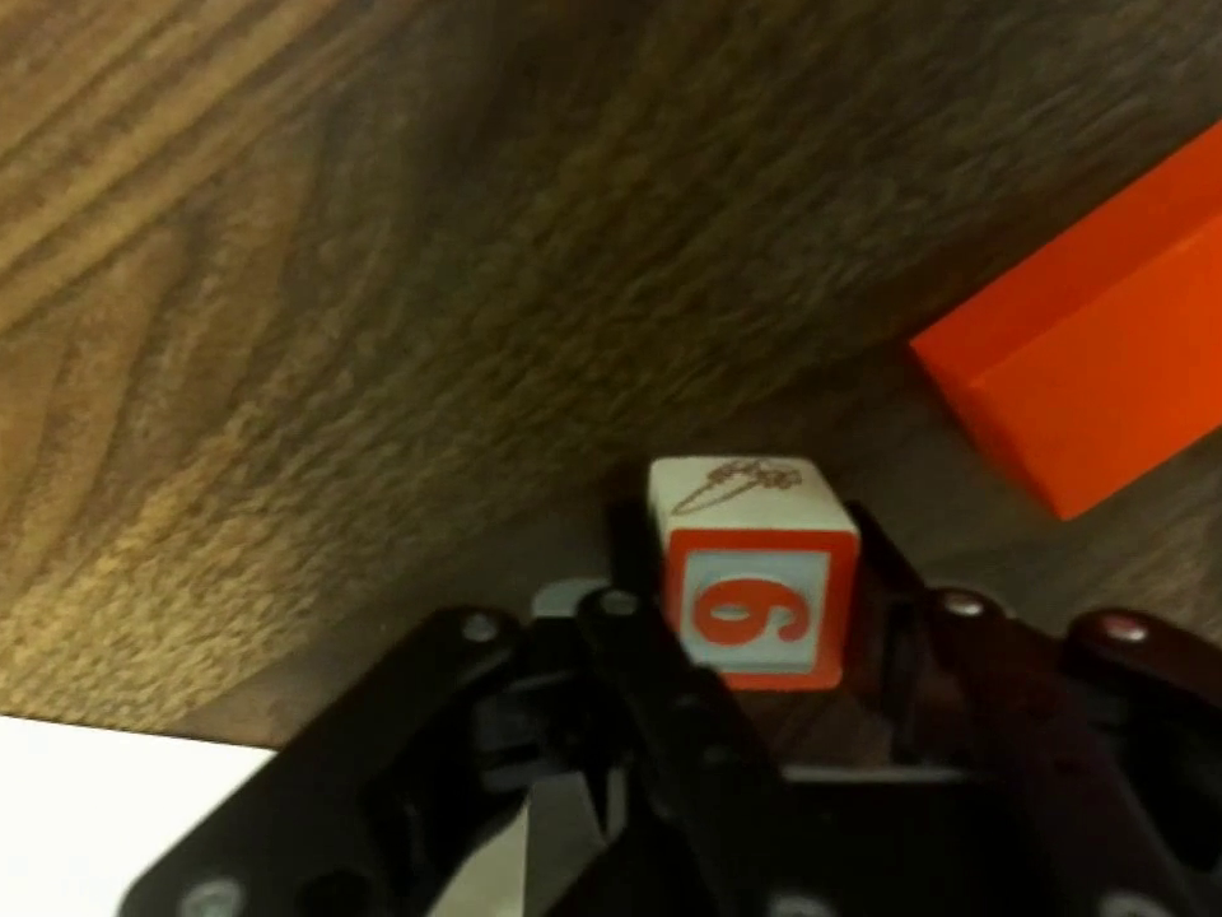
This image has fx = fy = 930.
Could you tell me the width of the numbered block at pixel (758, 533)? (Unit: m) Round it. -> About 0.03m
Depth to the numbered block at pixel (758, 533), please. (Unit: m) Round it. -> About 0.15m
